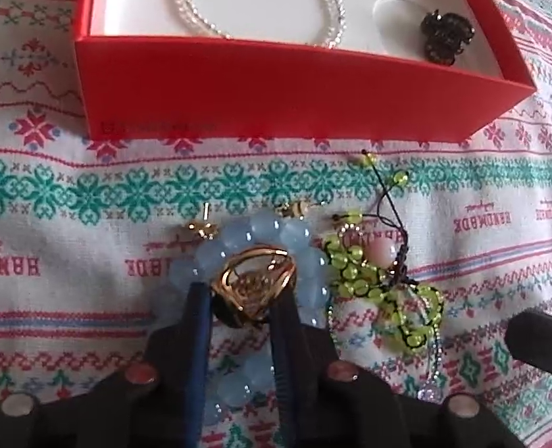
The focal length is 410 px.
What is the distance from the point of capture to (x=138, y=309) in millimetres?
125

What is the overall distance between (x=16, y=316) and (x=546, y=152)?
294 millimetres

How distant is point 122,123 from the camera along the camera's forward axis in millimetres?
129

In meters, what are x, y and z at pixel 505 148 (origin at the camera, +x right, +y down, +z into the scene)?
(0.136, -0.042, 0.208)

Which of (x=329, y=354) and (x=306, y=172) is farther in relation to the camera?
(x=306, y=172)

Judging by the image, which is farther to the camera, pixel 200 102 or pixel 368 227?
pixel 368 227

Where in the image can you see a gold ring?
(255, 284)

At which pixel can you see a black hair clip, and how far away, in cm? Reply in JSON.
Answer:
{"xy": [445, 34], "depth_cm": 14.9}

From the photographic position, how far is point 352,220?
159 millimetres

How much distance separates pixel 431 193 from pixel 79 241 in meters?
0.148

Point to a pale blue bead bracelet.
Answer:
(255, 234)

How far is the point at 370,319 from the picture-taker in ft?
0.497

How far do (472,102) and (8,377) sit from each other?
0.199m

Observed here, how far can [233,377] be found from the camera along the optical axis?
5.09 inches

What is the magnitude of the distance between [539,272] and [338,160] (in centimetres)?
13.7

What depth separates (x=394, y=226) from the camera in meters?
0.164

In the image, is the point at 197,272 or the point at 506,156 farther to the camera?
the point at 506,156

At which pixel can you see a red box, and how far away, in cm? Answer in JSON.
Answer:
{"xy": [289, 89], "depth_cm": 12.7}

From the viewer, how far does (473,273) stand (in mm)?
175

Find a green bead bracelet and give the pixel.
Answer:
(387, 295)

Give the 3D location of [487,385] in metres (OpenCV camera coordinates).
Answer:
(0.097, 0.074, 0.156)

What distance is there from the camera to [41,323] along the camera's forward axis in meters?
0.109
